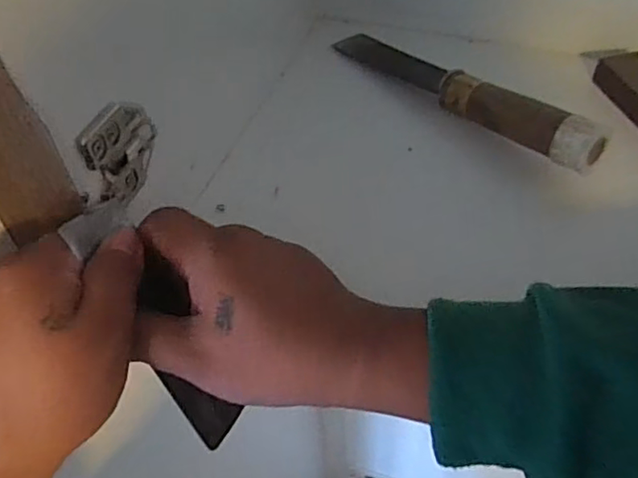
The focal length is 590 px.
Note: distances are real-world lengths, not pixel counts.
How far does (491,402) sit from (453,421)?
0.019 meters

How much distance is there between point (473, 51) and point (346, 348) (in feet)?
1.186

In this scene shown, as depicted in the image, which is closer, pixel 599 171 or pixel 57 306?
pixel 57 306

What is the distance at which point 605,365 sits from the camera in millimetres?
225

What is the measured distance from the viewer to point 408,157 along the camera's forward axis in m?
0.418

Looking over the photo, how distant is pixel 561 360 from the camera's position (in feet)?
0.748

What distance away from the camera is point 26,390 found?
0.738 ft

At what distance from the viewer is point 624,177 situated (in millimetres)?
397

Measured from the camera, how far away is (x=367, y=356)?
25.3 cm

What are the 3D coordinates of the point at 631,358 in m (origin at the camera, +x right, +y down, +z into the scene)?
(0.122, 0.047, 0.223)

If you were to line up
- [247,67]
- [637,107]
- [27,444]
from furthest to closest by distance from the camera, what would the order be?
[247,67], [637,107], [27,444]

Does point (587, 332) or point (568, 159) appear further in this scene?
point (568, 159)

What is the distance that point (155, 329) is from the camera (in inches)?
10.25

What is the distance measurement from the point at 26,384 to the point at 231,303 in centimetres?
8.3

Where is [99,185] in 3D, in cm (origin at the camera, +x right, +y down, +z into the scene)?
(-11.0, -2.7, 30.0)

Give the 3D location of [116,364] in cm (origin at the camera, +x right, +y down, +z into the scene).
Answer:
(-8.4, 5.2, 24.7)

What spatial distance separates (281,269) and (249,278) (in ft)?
0.059

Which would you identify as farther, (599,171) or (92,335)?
(599,171)

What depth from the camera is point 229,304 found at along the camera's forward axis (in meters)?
0.253

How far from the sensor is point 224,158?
0.418 m

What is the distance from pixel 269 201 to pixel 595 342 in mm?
233

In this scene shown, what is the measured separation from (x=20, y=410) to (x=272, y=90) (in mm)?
317

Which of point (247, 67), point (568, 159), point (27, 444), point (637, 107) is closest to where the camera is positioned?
point (27, 444)
